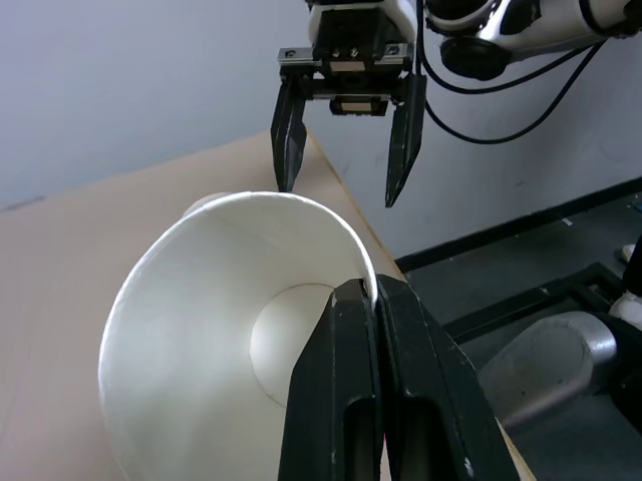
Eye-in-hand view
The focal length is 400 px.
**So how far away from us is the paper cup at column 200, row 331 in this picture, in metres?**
0.129 metres

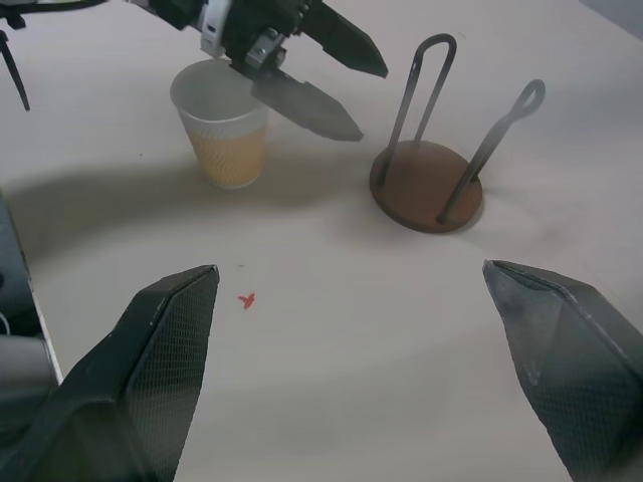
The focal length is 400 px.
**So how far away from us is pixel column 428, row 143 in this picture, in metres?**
0.396 metres

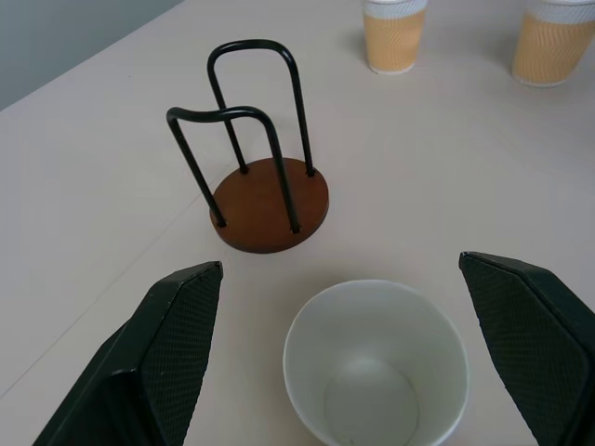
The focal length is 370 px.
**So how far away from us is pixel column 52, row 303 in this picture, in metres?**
0.284 metres

